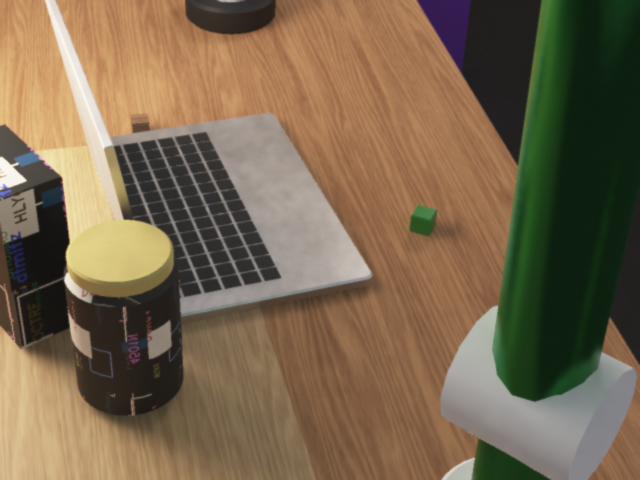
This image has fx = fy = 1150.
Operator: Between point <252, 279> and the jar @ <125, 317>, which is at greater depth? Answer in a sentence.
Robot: Seen from the camera, of point <252, 279> and the jar @ <125, 317> the further one is point <252, 279>.
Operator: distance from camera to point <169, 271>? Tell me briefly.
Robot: The depth of point <169, 271> is 874 millimetres.
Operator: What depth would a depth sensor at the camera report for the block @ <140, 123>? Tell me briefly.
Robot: The block @ <140, 123> sits 1256 millimetres from the camera.
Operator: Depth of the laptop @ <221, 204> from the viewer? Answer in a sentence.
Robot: The photo places the laptop @ <221, 204> at a depth of 1148 millimetres.
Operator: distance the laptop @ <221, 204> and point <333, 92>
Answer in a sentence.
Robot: The direct distance between the laptop @ <221, 204> and point <333, 92> works out to 280 millimetres.
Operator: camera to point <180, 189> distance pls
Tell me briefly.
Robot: Point <180, 189> sits 1166 millimetres from the camera.
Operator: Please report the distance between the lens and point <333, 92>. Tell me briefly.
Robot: Along the camera's viewing axis, point <333, 92> is 1362 millimetres out.
